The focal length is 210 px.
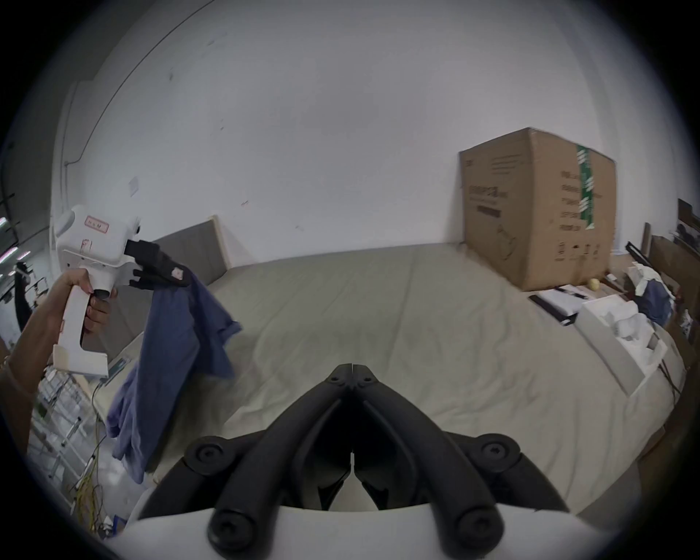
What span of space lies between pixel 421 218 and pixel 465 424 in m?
0.99

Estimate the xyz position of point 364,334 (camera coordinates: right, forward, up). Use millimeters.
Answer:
(34, 472, -126)

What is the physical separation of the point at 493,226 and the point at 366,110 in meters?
0.83

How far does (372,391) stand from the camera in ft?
0.26

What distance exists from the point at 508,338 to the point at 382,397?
1.463 ft

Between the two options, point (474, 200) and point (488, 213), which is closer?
point (488, 213)

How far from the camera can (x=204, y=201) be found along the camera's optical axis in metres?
1.13

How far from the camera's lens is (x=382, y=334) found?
463mm

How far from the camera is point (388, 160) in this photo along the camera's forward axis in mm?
931

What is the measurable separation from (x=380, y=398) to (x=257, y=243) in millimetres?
1318

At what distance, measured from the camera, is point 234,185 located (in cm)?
107.3

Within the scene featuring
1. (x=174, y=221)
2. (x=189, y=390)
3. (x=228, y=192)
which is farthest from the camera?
(x=174, y=221)

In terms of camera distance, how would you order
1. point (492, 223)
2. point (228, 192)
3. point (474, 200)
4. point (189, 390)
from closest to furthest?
point (189, 390), point (492, 223), point (474, 200), point (228, 192)

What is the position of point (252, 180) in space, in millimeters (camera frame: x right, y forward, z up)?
(-576, 1052, 593)

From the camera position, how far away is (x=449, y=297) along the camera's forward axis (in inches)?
21.83

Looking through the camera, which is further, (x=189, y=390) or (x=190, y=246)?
(x=190, y=246)

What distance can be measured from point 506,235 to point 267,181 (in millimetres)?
1200

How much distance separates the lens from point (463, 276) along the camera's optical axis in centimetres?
65.6

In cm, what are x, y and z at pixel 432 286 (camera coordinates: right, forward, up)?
(26.3, 62.6, -1.9)

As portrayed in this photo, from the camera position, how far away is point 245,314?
63.6 centimetres

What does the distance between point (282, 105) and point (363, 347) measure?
1255mm

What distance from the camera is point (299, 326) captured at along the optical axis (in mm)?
536

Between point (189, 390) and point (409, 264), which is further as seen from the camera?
point (409, 264)
